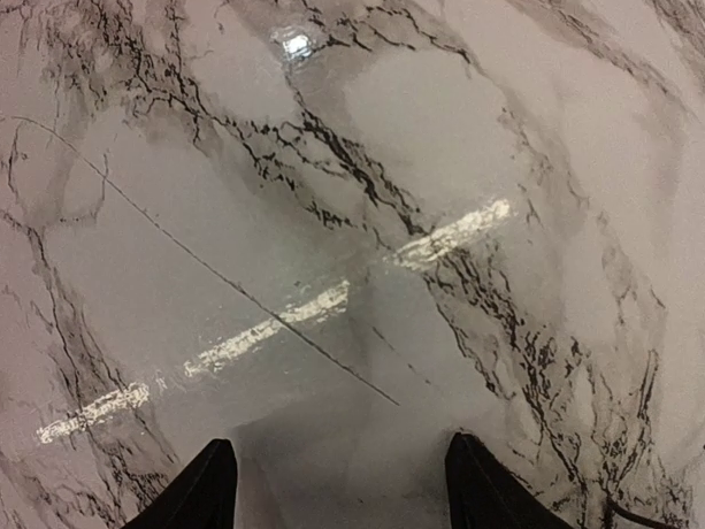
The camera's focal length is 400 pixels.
Guess how far the point at 604,453 is from the lens. Give it in mm. Number only.
=> 93
The point at 604,453 to the point at 411,4, how far? Give it in mm. Number only.
=> 152
What's the straight distance from the point at 419,441 over to the point at 461,63? Give it in mm. Number only.
=> 108
How far is the point at 672,278 to the point at 424,439? Give it in mm. Number only.
=> 90
The point at 461,63 is how far from the camera? Give it in mm. Number only.
=> 106
